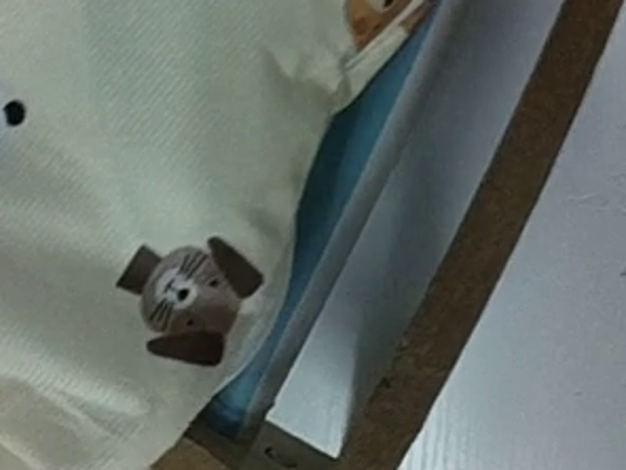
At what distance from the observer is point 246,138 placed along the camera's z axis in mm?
140

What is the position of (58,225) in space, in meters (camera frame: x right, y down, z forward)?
(-0.049, -0.001, 0.135)

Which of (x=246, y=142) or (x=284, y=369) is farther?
(x=284, y=369)

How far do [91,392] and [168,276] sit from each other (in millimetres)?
29

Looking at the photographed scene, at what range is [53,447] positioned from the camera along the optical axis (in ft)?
0.461

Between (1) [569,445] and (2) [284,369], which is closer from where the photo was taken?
(2) [284,369]

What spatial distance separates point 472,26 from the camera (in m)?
0.297

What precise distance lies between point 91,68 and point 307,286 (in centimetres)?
8.9

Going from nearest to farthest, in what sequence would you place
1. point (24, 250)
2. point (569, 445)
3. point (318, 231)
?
point (24, 250) → point (318, 231) → point (569, 445)

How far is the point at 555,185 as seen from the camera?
28.7 cm

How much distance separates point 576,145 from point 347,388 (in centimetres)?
13.8

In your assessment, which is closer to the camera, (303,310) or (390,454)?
(390,454)

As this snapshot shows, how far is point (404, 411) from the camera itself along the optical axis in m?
0.147

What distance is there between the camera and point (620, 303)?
27.9 centimetres

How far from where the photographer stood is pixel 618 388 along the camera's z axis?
0.277m

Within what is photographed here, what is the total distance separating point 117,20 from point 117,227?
4.0 centimetres

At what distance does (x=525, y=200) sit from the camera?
146 mm

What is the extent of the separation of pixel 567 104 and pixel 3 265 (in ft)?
0.393

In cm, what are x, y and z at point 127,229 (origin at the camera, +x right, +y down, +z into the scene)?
(-3.6, -0.1, 13.7)

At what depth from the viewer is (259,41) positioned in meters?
0.137

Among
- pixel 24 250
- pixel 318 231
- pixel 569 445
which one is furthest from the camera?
pixel 569 445

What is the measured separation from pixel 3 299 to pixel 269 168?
0.195 ft

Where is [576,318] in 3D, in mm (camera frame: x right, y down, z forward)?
(107, 35, 282)
